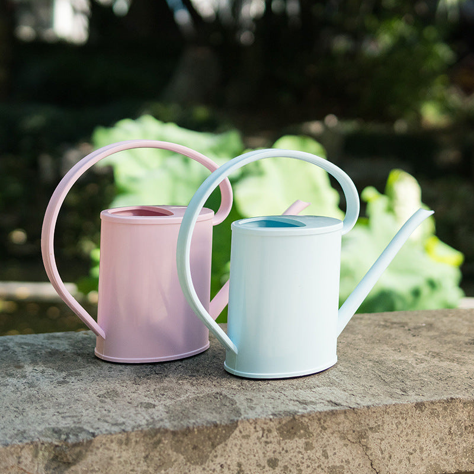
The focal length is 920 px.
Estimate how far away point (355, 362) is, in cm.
109.9
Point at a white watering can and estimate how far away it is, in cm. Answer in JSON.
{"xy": [283, 280], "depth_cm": 99.8}
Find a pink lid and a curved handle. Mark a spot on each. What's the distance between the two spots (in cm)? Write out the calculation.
Pink lid: at (151, 214), depth ≈ 110.9 cm
Curved handle: at (208, 191), depth ≈ 94.7 cm
Difference across the image ≈ 7.6 cm
Depth difference = 110.9 − 94.7 = 16.2 cm
Distance = √(difference across the image² + depth difference²) = √(7.6² + 16.2²) = 17.9 cm
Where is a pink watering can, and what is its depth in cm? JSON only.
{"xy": [144, 269], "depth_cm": 103.7}
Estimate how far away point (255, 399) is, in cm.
99.0
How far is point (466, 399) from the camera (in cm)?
99.9
